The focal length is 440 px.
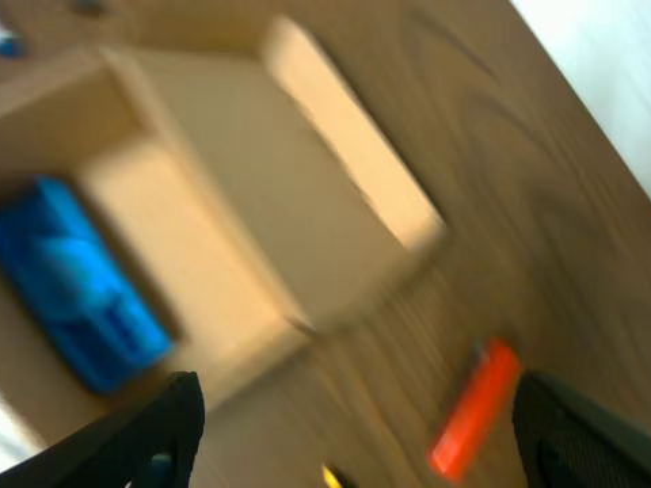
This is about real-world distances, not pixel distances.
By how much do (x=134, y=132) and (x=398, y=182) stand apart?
19.8 cm

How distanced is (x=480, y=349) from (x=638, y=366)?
0.154 m

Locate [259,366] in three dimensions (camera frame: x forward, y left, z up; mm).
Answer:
(330, 48, -91)

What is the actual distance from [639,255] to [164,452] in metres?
0.447

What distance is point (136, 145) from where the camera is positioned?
34.2 centimetres

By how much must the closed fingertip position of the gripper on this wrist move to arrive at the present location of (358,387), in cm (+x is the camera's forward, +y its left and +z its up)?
(24.3, -2.0, -7.6)

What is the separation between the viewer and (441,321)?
1.162ft

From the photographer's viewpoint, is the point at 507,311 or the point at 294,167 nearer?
the point at 294,167

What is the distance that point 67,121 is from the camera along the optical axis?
27.5cm

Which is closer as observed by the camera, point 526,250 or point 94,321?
point 94,321

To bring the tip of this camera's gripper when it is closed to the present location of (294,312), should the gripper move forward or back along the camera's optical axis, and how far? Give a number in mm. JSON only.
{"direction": "forward", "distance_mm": 146}

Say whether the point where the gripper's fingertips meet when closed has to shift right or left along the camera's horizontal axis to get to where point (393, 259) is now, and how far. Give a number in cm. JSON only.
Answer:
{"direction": "right", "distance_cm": 4.5}

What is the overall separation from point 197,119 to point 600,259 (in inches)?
14.08

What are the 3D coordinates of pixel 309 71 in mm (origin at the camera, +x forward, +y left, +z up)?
(340, 11, 134)

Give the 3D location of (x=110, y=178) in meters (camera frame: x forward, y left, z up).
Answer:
(0.335, 0.158, 0.049)

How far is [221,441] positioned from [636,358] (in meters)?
0.359

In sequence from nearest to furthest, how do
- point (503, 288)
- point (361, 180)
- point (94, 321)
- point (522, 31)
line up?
point (94, 321)
point (361, 180)
point (503, 288)
point (522, 31)

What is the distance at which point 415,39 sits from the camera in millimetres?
389

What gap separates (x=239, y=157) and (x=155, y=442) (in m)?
0.213

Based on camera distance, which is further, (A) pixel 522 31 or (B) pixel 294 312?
(A) pixel 522 31

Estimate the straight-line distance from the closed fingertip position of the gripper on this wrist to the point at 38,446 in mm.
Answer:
199

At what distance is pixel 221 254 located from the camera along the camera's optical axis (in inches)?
13.33

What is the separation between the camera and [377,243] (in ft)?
1.056

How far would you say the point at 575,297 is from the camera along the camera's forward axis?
37.4 cm

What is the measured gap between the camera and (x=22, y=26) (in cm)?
34.3

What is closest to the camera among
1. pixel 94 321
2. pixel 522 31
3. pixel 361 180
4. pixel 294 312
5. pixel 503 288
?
pixel 294 312

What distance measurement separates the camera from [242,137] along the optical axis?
282 millimetres
